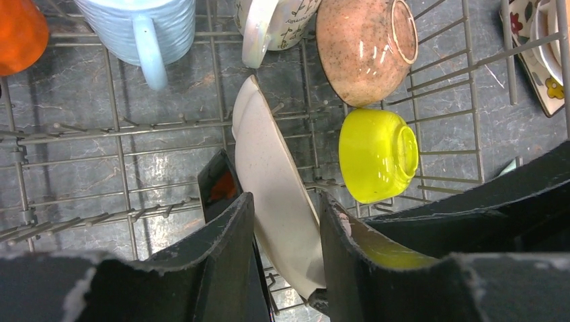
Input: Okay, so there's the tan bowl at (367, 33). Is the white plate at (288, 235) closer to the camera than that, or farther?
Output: closer
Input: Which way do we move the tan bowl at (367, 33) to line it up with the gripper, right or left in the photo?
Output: left
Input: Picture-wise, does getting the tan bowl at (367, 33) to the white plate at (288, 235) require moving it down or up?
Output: down
